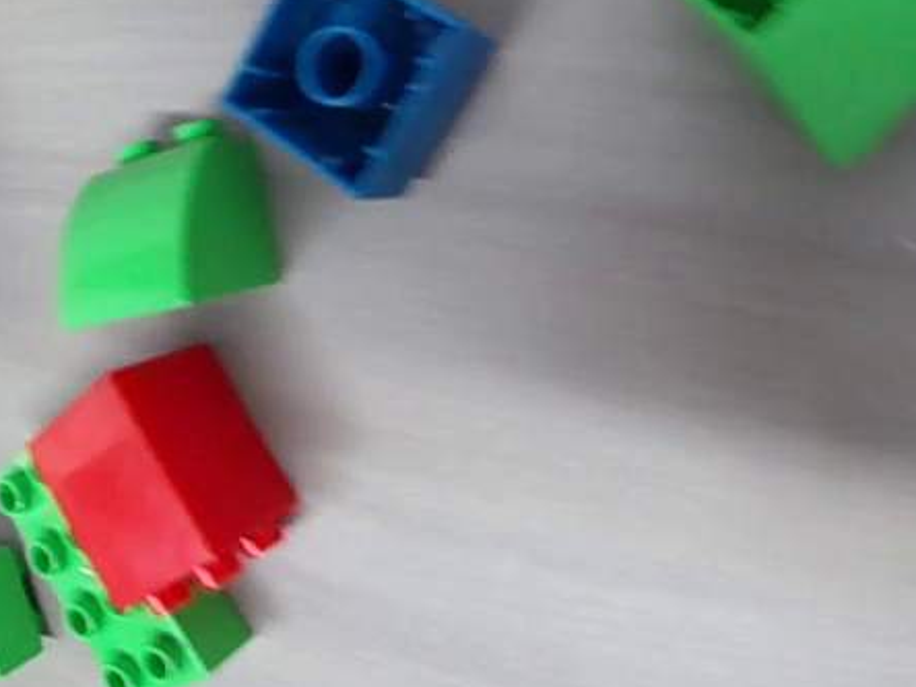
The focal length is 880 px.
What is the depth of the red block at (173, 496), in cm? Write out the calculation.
Real span ≈ 4.3 cm
Opposite edges: (103, 376), (225, 585)
Span in the image = √((225 − 103)² + (585 − 376)²) = 242 px
Depth = focal length × real span ÷ span in the image = 880 × 4.3 ÷ 242 = 15.6 cm
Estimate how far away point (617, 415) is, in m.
0.146
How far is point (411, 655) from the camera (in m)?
0.170
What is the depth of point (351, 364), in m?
0.162
